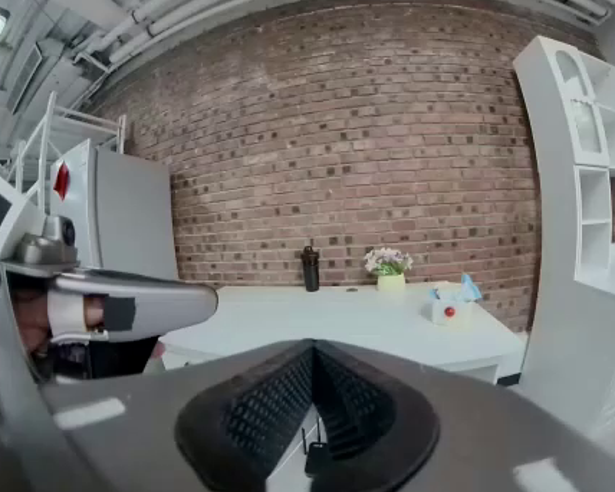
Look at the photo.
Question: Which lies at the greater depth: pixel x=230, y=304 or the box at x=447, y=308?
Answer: Pixel x=230, y=304

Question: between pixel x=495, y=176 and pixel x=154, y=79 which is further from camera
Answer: Pixel x=154, y=79

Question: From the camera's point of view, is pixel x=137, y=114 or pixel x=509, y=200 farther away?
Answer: Pixel x=137, y=114

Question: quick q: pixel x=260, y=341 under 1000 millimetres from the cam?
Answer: Yes

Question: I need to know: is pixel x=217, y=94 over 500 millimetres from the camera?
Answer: Yes

